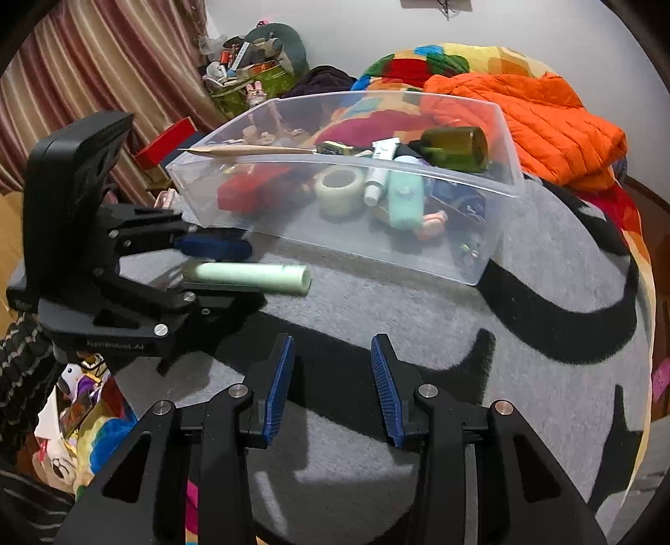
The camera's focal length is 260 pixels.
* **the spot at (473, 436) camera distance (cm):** 6.2
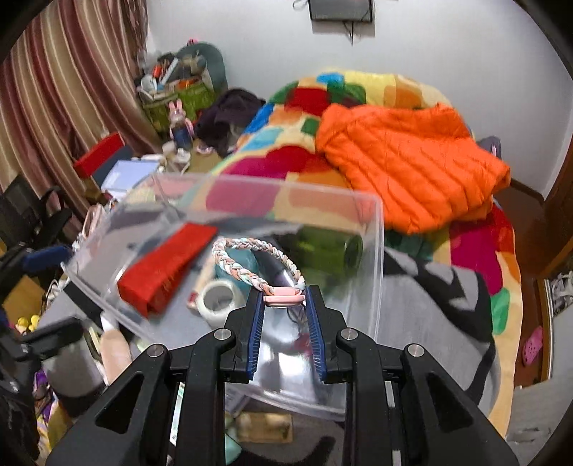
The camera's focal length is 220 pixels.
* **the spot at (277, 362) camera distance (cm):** 15.4
